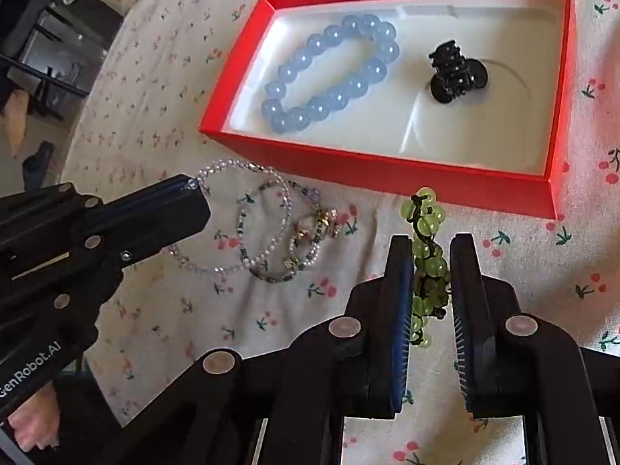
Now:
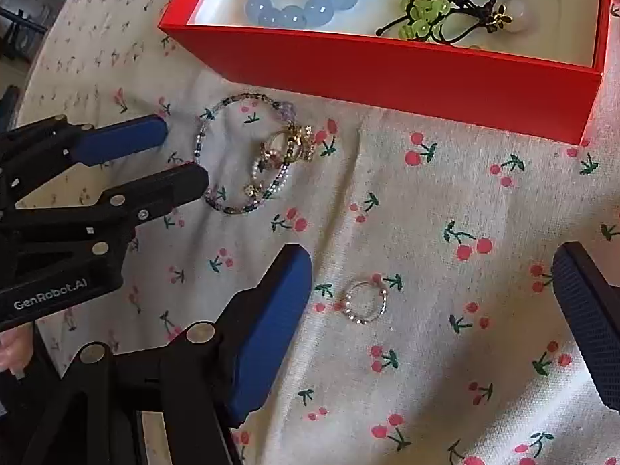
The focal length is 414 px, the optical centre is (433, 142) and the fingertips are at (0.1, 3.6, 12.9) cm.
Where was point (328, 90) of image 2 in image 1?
[346, 181]
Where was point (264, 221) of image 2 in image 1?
[301, 289]
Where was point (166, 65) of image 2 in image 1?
[205, 153]
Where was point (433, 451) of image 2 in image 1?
out of view
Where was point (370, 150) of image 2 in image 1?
[385, 230]
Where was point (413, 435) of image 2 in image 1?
[426, 458]
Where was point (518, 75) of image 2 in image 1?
[486, 178]
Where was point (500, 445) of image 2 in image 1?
[493, 464]
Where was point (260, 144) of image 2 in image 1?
[294, 225]
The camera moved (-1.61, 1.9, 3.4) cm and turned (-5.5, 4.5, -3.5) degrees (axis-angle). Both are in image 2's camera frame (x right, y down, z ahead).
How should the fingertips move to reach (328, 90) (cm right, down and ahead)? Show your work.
In image 1: (346, 181)
Lens distortion: small
With the camera's turn undone = (346, 181) rotated by (5.5, -4.5, 3.5) degrees = (311, 135)
Parallax in y = 135 - 90 = 45 px
Pixels from centre = 135 - 142 = -7 px
Depth = (focal length · move down - pixels from centre · move ahead) / parallax = (414 · 1.9 - (-7) · 3.4) / 45 = (786.6 - (-23.8)) / 45 = 810.4 / 45 = 18.0 cm
Right of the camera = (x - centre x) · depth / focal length = (328 - 433) · 18.0 / 414 = -4.6 cm
Down from the camera = (y - centre y) · depth / focal length = (90 - 142) · 18.0 / 414 = -2.3 cm
From the fingertips = (right, down, depth) - fingertips = (-4.6, -2.3, 18.0) - (0.1, 3.6, 12.9) = (-4.7, -5.9, 5.1) cm
If I closed now, would that point be between the fingertips? no
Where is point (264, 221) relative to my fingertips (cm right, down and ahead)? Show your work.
In image 1: (301, 289)
Lens distortion: too large to triangulate
Estimated depth ≈ 17.1 cm
Right of the camera ≈ -7.5 cm
Down from the camera ≈ 3.5 cm
From the fingertips = (right, down, depth) - fingertips = (-7.5, 3.5, 17.1) - (0.1, 3.6, 12.9) = (-7.6, -0.1, 4.2) cm
If I closed now, would that point be between the fingertips? no
